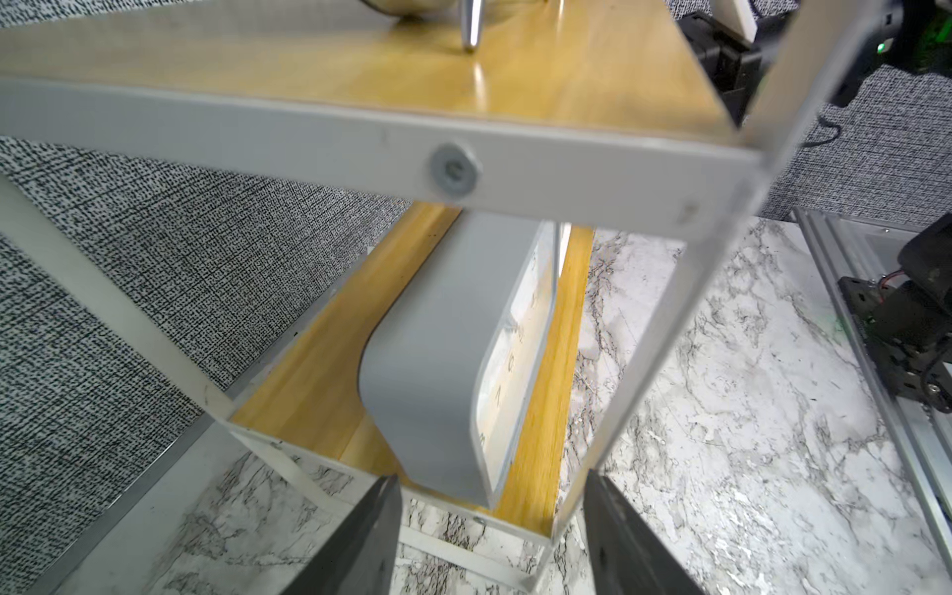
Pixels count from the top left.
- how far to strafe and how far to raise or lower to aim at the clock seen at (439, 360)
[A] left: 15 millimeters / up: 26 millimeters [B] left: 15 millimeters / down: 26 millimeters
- [A] left: 15 millimeters / up: 26 millimeters
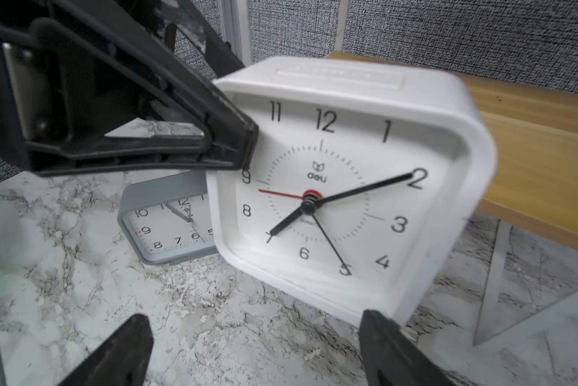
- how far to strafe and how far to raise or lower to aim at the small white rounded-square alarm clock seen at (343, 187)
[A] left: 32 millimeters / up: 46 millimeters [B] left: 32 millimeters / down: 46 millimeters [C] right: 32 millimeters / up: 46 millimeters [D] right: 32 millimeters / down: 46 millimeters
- [C] right: 32 millimeters / up: 46 millimeters
